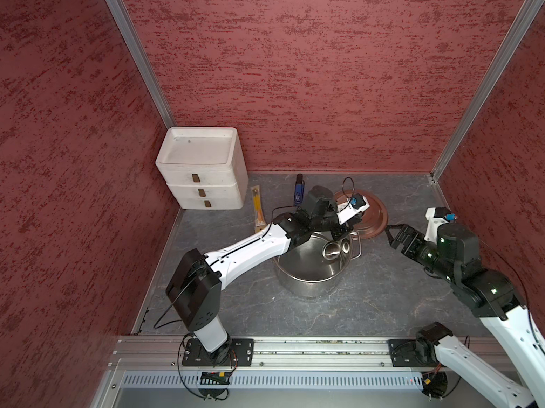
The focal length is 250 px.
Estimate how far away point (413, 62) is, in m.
0.865
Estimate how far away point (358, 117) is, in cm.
103.1
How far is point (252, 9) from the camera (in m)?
0.749
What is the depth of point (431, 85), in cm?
93.6
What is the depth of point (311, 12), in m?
0.753
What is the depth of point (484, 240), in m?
0.946
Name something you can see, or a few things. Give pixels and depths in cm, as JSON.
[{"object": "white three-drawer box", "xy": [202, 167], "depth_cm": 91.4}, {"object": "white vented cable duct", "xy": [178, 379], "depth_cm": 71.0}, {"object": "aluminium base rail", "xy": [271, 354], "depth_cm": 76.6}]
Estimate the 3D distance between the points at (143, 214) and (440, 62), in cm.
115.7
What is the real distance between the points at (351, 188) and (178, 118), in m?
0.801
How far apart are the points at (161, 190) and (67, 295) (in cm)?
46.4
